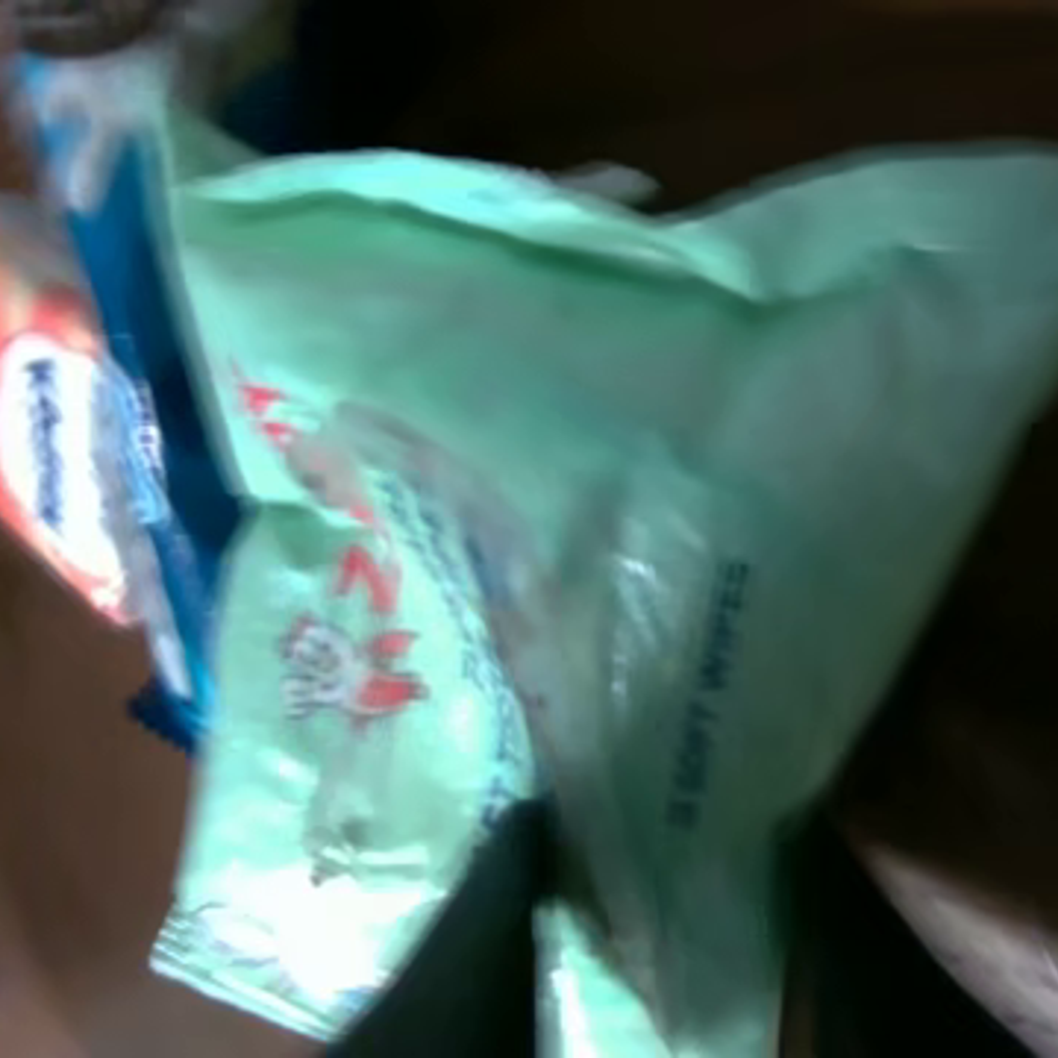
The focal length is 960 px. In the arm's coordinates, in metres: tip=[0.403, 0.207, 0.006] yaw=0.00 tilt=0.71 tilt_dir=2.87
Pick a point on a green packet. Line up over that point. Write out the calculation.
Green packet: pixel (618, 436)
Going straight down, the gripper lands at: (644, 875)
Error right in the image ~ -0.002 m
Error up in the image ~ 0.044 m
Image right, in the arm's axes = (cos(yaw), sin(yaw)) = (cos(0.00), sin(0.00)) = (1.000, 0.000)
Image up, in the arm's axes = (-sin(yaw), cos(yaw)) = (0.000, 1.000)
Move = error right * image right + error up * image up = -0.002 * (1.000, 0.000) + 0.044 * (0.000, 1.000) = (-0.002, 0.044) m
New position = tip + move = (0.403, 0.207) + (-0.002, 0.044) = (0.401, 0.251) m
Distance to move = sqrt((-0.002)**2 + 0.044**2) = 0.044 m
Lined up to begin with (within 0.02 m)? 0.044 >= 0.02, so no
